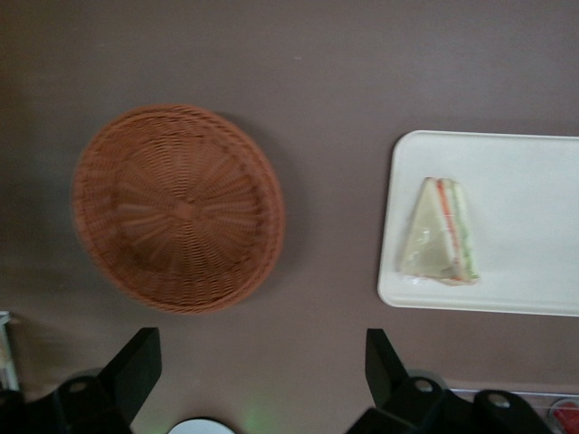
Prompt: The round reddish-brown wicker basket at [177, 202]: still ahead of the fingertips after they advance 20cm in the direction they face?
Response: yep

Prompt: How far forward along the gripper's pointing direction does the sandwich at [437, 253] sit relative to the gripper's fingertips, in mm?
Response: 332mm

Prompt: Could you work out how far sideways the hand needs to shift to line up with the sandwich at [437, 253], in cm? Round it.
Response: right: 22cm

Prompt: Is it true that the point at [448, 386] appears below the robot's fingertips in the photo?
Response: yep

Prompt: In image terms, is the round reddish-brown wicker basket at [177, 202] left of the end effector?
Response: yep

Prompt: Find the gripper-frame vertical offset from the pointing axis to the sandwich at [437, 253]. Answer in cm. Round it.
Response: down: 5cm

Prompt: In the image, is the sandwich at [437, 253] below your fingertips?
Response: nope

